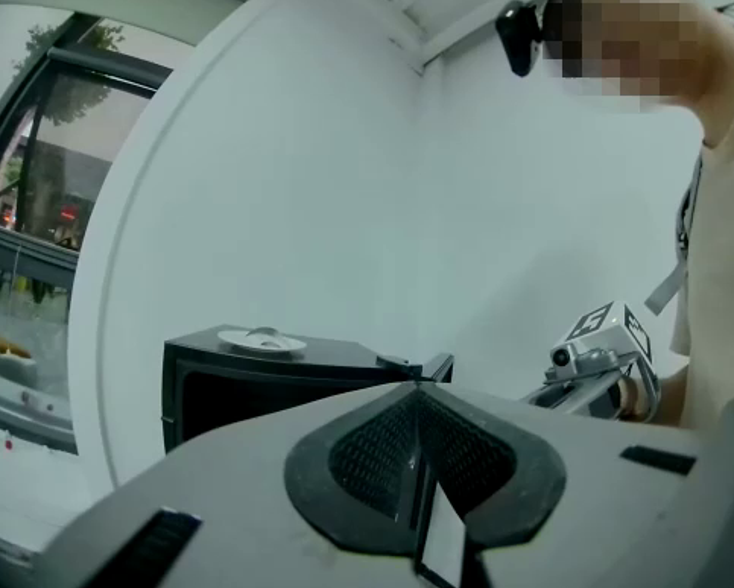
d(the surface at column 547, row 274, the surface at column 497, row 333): 228 mm
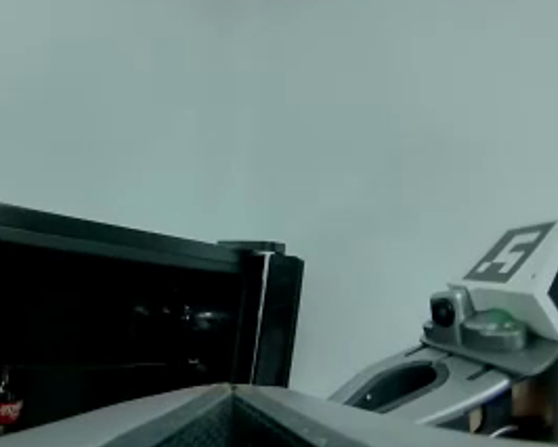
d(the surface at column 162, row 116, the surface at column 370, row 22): 651 mm
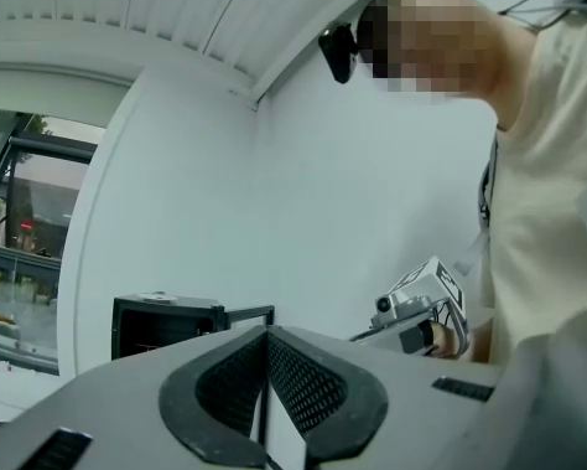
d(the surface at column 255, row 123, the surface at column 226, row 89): 413 mm
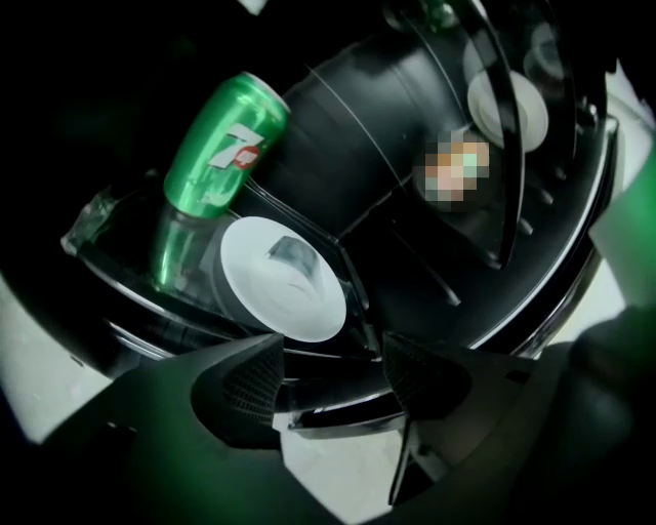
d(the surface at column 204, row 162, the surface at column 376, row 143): 246 mm
